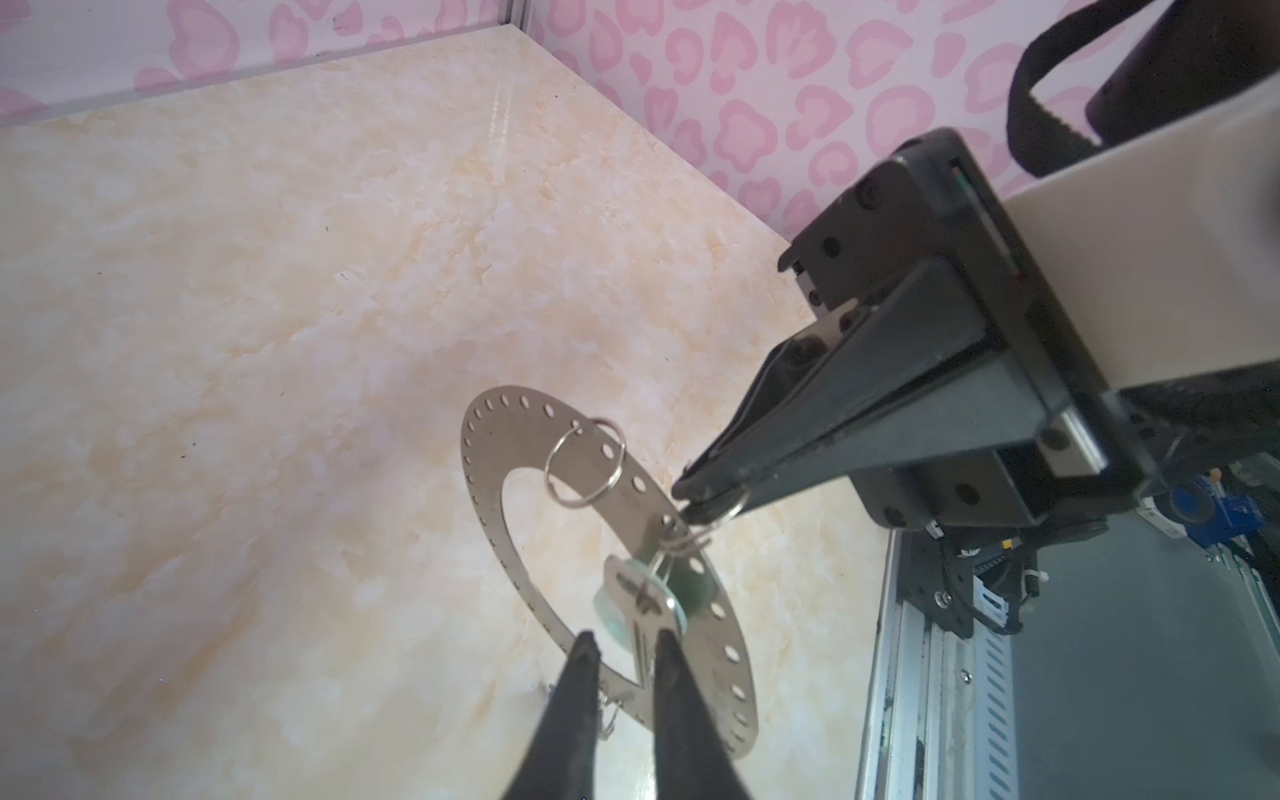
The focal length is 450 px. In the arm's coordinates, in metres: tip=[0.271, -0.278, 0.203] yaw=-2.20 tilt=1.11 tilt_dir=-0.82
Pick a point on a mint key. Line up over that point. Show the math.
Mint key: pixel (609, 623)
Where the gripper would land: (498, 701)
Error right in the image ≈ 0.009 m
Error up in the image ≈ 0.011 m
Image right, in the arm's axes = (cos(yaw), sin(yaw)) = (cos(-2.20), sin(-2.20)) = (-0.589, -0.808)
Image up, in the arm's axes = (-sin(yaw), cos(yaw)) = (0.808, -0.589)
Move = error right × image right + error up × image up = 0.009 × (-0.589, -0.808) + 0.011 × (0.808, -0.589) = (0.004, -0.014) m
Goal = tip + move = (0.271, -0.278) + (0.004, -0.014) = (0.275, -0.292) m
Distance to move = √(0.004² + (-0.014)²) = 0.015 m
Lined up already (within 0.02 m)? 0.015 < 0.02, so yes
